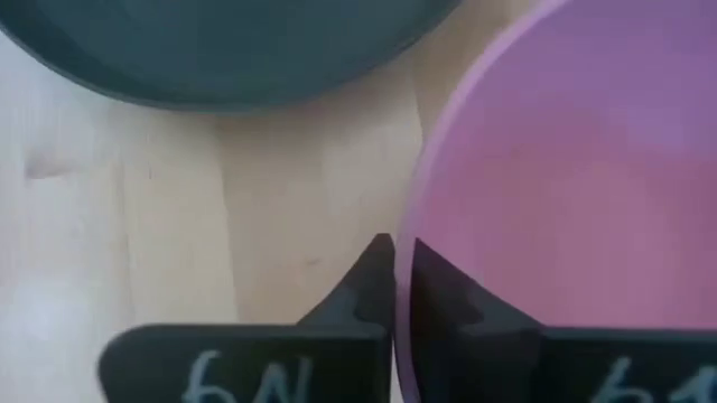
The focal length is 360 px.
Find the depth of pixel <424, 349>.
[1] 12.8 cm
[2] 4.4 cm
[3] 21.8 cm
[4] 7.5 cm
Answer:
[4]
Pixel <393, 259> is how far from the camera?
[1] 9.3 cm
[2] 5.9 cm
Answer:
[1]
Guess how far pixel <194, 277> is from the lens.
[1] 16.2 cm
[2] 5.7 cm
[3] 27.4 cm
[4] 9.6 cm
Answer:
[1]
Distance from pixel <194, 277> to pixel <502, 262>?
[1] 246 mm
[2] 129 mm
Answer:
[2]
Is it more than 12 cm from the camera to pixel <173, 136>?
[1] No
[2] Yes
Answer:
[2]
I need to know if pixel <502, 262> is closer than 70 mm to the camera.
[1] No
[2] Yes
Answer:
[1]
